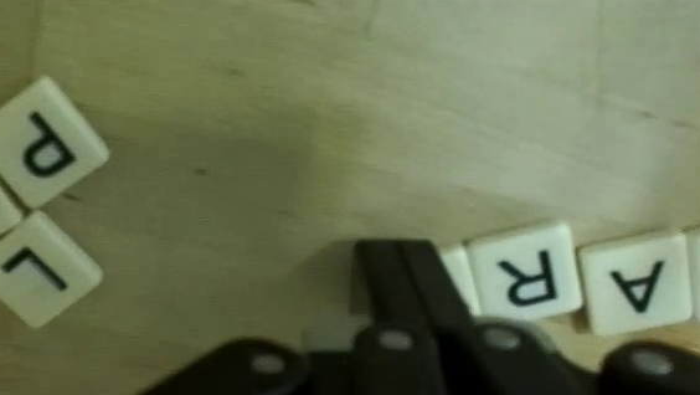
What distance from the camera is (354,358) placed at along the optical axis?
0.12m

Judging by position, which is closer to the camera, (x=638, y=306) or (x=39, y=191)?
(x=39, y=191)

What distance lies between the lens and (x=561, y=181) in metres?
0.17

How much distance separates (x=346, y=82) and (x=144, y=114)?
0.121 feet

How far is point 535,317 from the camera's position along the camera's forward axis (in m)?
0.18

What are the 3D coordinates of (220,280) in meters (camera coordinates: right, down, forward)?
(-0.026, 0.016, 0.178)

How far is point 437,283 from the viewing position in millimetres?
151

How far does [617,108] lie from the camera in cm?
16.9

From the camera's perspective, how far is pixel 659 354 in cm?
12.7

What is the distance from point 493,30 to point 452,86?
0.01m

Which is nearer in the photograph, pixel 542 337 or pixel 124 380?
pixel 542 337

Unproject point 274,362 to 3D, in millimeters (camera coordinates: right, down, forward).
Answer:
(-10, 22, 119)

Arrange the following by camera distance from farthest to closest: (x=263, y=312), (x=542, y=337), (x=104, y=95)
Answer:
(x=263, y=312) > (x=104, y=95) > (x=542, y=337)

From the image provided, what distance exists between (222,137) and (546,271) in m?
0.07

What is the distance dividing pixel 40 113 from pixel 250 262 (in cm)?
4.9

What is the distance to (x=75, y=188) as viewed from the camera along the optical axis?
0.17 m

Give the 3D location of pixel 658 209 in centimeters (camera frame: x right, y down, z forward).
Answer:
(5.6, 0.2, 17.8)

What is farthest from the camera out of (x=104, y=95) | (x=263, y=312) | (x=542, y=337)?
(x=263, y=312)

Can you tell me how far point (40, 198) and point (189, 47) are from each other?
0.130ft

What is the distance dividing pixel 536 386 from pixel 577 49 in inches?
2.70

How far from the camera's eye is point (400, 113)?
166 millimetres

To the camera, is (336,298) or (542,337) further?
(336,298)

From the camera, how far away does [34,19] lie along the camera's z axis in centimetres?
15.3
